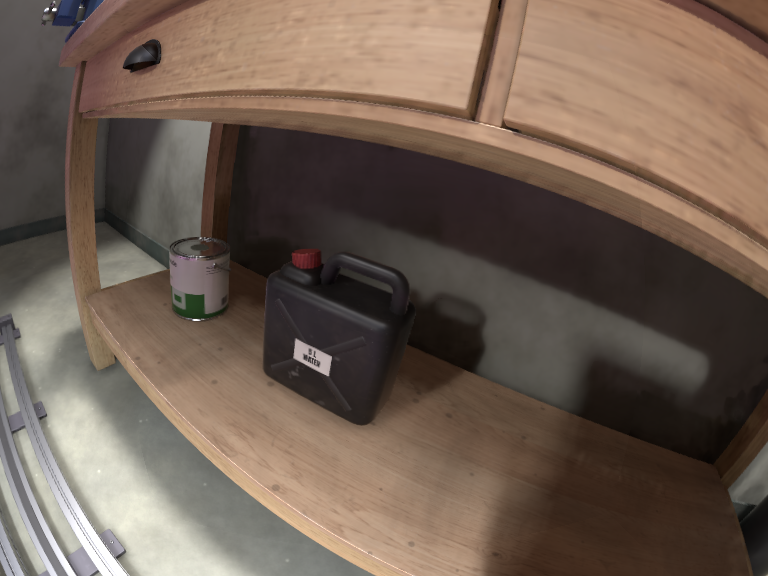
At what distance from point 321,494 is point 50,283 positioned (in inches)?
60.90

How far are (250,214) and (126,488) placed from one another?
887 millimetres

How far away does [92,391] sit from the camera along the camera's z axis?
633 millimetres

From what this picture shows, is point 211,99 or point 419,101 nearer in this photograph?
point 419,101

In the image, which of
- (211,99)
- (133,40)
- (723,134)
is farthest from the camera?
(133,40)

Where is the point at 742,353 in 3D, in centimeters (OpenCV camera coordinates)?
(90.1, 16.5, 46.9)

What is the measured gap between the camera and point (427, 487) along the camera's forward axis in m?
0.440

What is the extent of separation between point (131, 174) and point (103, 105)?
1.455 m

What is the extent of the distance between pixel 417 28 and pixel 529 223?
1.975 feet

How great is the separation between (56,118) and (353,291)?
2.289 metres

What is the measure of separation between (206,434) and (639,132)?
0.591m

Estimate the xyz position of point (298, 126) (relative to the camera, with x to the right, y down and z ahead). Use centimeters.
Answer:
(-14.1, -26.7, 49.2)

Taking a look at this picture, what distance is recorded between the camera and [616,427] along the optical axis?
2.219ft

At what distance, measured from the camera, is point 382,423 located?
0.553m

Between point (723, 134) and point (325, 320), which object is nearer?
point (723, 134)

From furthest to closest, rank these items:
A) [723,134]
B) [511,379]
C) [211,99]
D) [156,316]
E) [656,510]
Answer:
1. [511,379]
2. [156,316]
3. [656,510]
4. [211,99]
5. [723,134]

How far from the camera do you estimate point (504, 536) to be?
36.6 centimetres

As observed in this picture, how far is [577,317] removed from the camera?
26.49 inches

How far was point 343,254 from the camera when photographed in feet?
1.645

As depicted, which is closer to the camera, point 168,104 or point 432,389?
point 168,104

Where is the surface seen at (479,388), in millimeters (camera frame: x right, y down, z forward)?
(215, 227, 705)

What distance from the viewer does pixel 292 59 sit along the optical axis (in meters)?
0.191

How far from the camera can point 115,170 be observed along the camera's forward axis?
152.1cm
